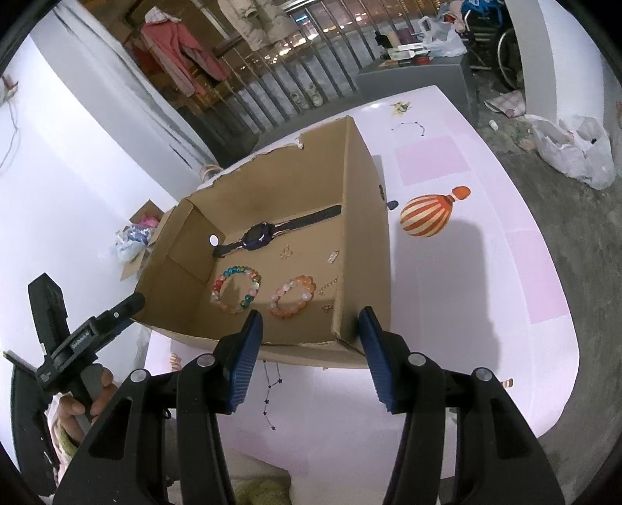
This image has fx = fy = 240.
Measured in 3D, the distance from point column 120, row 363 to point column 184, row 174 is 133.0 cm.
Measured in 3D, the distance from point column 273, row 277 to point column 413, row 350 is 19.5 cm.
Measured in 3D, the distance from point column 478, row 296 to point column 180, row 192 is 151.9 cm.
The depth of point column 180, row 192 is 128.7 cm.
